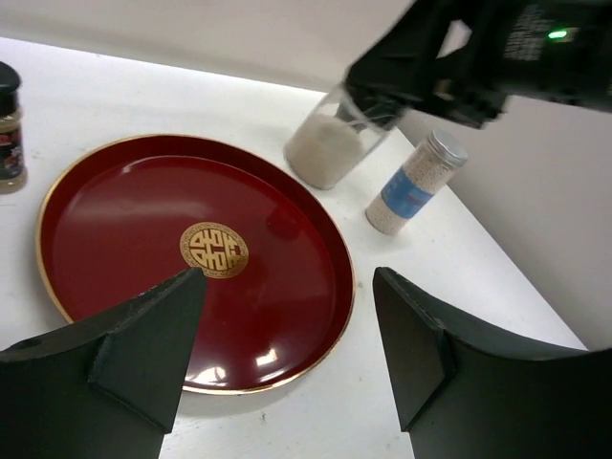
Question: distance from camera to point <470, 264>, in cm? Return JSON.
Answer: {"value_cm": 59.2}

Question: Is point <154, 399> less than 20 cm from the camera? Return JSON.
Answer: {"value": true}

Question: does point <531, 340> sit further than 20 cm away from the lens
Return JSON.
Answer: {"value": false}

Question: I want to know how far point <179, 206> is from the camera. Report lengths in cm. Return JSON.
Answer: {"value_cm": 39.5}

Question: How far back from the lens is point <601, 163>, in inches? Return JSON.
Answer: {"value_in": 23.3}

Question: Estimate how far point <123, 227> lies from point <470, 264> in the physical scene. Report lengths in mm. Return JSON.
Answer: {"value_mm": 505}

